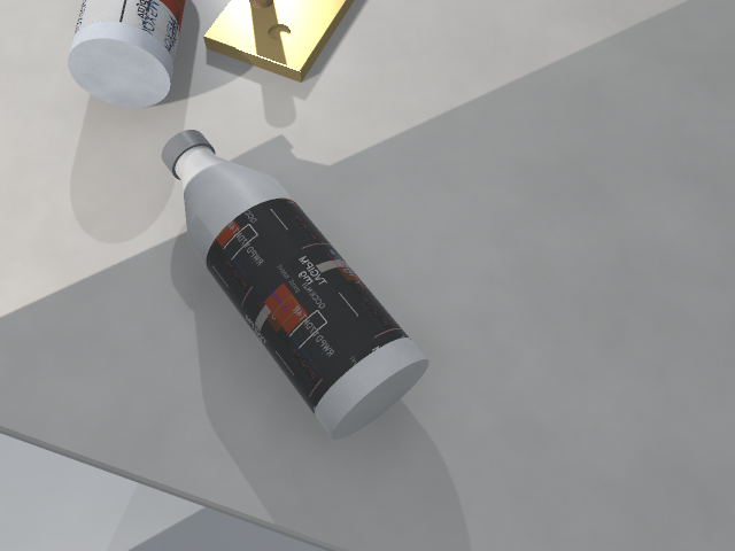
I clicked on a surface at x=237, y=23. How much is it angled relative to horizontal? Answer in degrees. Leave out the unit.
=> 0
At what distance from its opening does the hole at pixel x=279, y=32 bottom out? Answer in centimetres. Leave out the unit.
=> 0.3
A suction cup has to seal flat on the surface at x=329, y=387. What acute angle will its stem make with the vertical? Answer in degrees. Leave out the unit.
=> 42
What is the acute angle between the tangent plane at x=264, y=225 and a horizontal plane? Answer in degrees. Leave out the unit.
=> 5
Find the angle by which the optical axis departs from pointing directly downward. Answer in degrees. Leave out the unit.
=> 26
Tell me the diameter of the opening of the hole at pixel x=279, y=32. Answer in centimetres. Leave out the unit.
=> 1.6
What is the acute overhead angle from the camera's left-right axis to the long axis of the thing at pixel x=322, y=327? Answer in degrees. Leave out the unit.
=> 53
